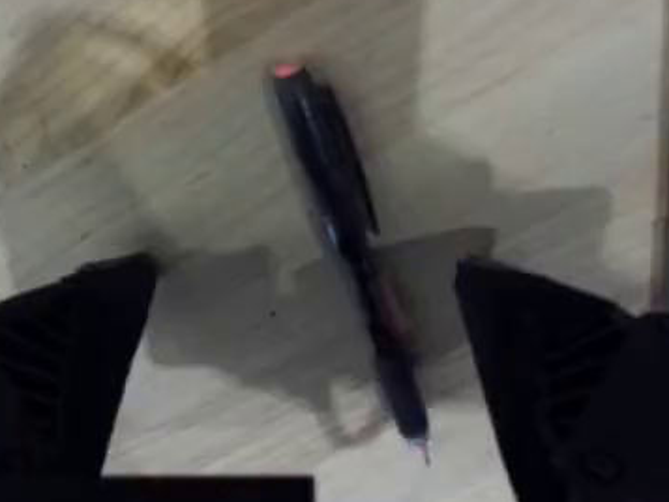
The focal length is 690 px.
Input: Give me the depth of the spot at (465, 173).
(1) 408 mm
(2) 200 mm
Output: (2)
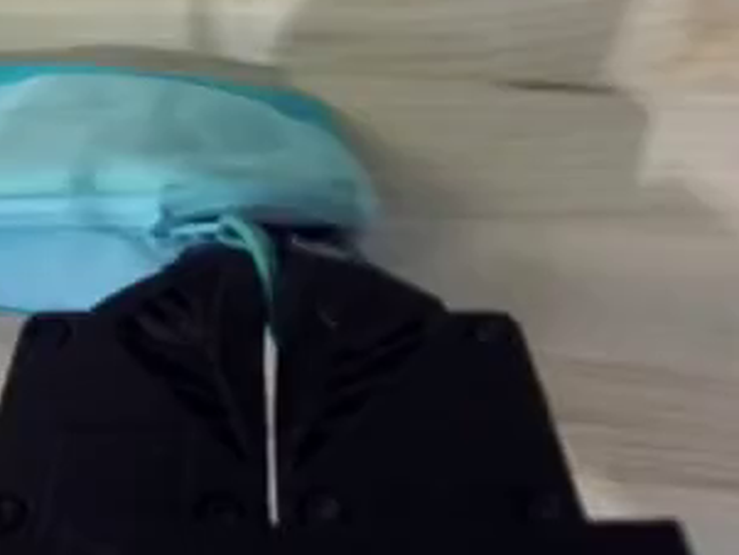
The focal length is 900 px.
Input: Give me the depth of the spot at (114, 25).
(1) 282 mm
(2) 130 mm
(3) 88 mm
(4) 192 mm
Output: (1)
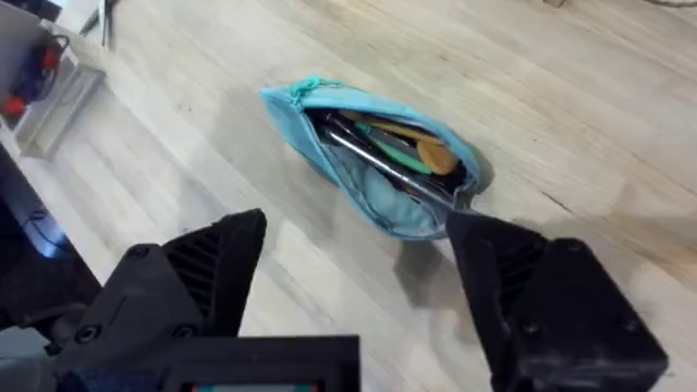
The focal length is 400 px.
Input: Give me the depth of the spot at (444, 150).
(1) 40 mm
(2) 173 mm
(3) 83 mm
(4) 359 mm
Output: (4)
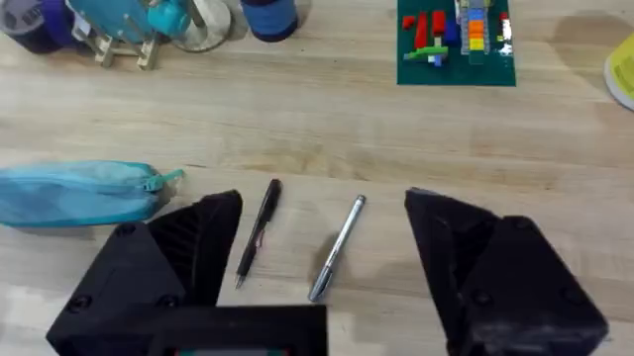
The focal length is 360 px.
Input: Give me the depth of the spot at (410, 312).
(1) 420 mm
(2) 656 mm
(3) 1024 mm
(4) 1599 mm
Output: (1)
